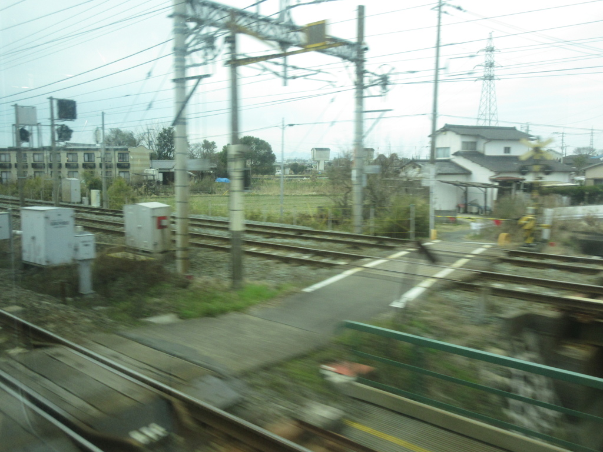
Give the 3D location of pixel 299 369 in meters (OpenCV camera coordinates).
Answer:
(-0.02, 1.52, 4.77)

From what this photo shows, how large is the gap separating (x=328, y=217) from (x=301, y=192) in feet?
33.9

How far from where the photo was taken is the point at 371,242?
13.0m

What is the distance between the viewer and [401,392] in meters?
3.96

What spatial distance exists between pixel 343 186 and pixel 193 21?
38.1ft

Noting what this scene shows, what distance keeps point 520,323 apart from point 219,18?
318 inches

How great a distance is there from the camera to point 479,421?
3.59 meters

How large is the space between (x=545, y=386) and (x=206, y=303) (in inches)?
189

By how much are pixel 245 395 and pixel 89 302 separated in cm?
467

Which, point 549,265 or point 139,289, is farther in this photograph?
point 549,265

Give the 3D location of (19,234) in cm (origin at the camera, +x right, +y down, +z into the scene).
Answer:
(-600, 18, 960)

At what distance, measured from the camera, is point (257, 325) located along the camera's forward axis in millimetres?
6297

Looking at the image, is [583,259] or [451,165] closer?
[583,259]

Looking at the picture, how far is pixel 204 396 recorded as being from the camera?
4055 mm

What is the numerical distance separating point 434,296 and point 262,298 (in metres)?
2.93

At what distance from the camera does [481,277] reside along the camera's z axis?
358 inches

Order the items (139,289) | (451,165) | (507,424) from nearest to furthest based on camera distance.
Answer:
(507,424)
(139,289)
(451,165)

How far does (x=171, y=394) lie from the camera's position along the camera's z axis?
403 centimetres

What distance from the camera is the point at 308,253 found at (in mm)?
11797

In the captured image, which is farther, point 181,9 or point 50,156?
point 50,156

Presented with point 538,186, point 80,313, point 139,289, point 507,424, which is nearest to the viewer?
point 507,424

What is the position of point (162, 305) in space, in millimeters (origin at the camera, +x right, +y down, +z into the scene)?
(-2245, 1286, 7281)

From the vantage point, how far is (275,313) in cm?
688
